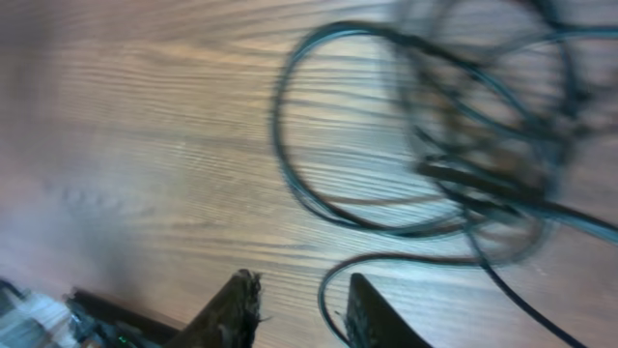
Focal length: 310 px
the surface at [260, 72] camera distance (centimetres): 21.7
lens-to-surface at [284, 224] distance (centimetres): 27.1
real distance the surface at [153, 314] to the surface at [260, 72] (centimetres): 40.1
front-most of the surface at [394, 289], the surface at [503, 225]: surface at [503, 225]
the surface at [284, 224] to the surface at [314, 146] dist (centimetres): 8.2
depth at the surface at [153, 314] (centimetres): 44.4
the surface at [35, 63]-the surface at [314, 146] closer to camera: surface at [314, 146]
